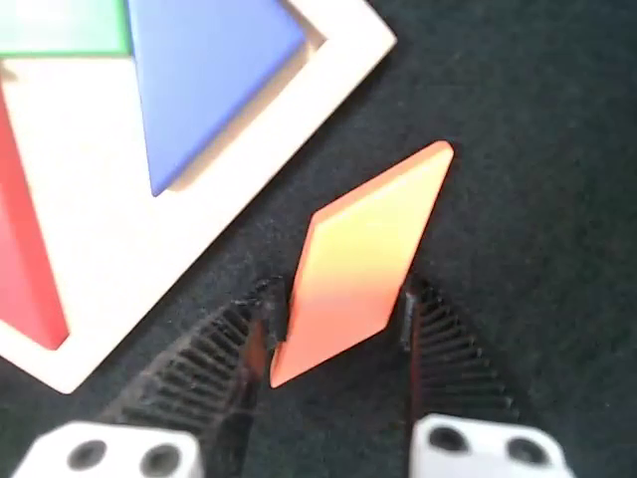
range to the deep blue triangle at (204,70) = 9 cm.
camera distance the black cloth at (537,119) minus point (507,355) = -2 cm.
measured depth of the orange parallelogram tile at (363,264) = 11 cm.
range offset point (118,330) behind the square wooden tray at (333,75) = 2 cm.
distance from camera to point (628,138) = 11 cm.
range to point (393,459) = 14 cm.
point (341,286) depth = 11 cm.
